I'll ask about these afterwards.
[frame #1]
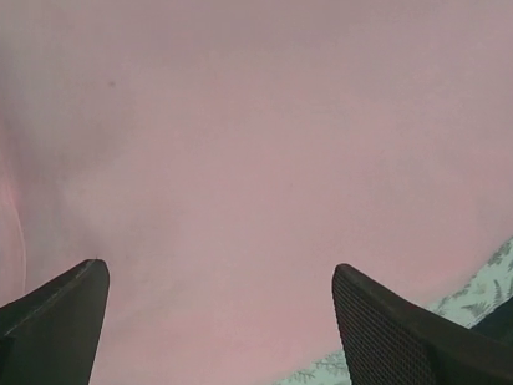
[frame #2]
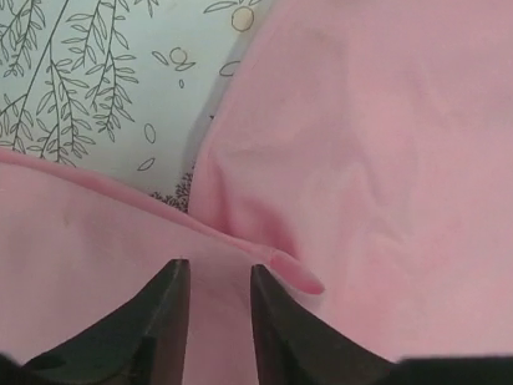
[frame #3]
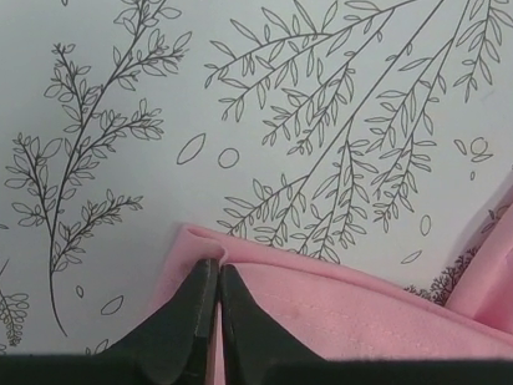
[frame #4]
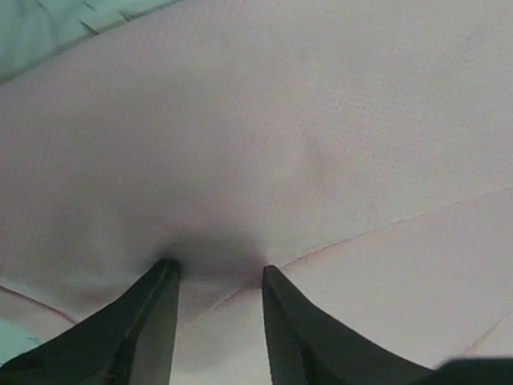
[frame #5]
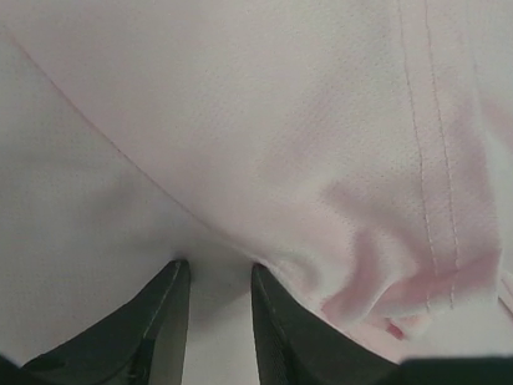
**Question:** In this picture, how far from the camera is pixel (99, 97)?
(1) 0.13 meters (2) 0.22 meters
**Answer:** 1

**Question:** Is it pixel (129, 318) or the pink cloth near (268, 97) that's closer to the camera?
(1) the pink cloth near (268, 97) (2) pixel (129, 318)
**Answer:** 2

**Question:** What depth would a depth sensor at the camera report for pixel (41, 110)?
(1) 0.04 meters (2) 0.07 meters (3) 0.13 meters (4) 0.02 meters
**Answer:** 3

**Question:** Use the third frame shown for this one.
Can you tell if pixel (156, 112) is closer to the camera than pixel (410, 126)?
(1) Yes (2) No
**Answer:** 1

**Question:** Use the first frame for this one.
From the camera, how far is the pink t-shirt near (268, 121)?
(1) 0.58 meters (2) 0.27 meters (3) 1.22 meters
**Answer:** 2

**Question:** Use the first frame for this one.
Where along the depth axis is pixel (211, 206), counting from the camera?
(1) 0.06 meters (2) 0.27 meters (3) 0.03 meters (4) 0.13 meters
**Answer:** 2

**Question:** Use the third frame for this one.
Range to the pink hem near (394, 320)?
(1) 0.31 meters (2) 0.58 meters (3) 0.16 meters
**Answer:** 3

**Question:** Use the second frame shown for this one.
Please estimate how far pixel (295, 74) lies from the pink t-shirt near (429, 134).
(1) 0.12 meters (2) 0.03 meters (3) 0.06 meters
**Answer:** 3

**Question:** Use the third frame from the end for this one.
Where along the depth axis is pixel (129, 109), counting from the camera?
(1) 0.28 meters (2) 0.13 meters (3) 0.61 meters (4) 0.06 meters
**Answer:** 2

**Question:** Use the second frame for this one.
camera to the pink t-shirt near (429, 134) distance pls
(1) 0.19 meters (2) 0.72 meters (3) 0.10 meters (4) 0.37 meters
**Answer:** 1

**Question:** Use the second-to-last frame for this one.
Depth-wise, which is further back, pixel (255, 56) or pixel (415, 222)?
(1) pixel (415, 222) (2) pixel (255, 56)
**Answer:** 1

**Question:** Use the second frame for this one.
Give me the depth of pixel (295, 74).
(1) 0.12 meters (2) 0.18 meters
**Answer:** 2

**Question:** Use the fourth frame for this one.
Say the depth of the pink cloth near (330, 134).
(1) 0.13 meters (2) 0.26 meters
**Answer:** 1

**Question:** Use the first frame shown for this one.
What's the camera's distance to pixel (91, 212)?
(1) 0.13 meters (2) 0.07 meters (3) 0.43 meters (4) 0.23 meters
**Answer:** 4

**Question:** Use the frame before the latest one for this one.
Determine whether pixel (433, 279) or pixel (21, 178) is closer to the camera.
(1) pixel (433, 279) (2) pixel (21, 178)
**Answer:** 2

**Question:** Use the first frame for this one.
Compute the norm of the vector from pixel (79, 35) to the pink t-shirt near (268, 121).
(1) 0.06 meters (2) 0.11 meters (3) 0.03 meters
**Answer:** 2

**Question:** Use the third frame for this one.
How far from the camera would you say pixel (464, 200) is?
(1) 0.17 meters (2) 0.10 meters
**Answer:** 1

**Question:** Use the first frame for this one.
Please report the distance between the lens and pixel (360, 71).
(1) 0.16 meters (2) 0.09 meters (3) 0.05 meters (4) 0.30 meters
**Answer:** 4

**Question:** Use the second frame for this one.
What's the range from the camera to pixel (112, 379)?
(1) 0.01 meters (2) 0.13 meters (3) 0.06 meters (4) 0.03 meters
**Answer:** 3

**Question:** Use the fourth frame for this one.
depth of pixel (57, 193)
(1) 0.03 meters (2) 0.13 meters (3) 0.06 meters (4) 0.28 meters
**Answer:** 2

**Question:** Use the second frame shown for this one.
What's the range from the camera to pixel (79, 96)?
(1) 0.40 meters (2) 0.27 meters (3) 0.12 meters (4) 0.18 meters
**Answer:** 4

